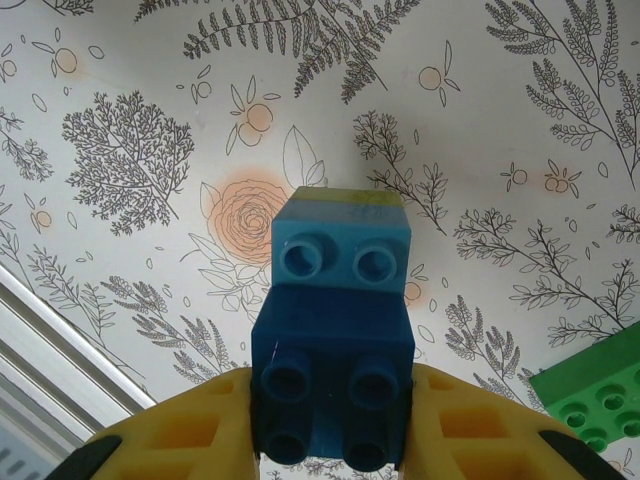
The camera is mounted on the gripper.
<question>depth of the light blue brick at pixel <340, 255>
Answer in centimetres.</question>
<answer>The light blue brick at pixel <340, 255> sits about 8.8 centimetres away.</answer>
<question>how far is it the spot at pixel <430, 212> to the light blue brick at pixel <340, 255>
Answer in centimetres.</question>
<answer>Roughly 8.4 centimetres in a straight line.</answer>
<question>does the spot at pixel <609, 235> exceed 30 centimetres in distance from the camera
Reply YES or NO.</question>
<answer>NO</answer>
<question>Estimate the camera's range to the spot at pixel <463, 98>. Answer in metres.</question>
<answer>0.146 metres from the camera.</answer>
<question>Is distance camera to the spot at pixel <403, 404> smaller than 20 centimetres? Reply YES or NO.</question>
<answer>YES</answer>
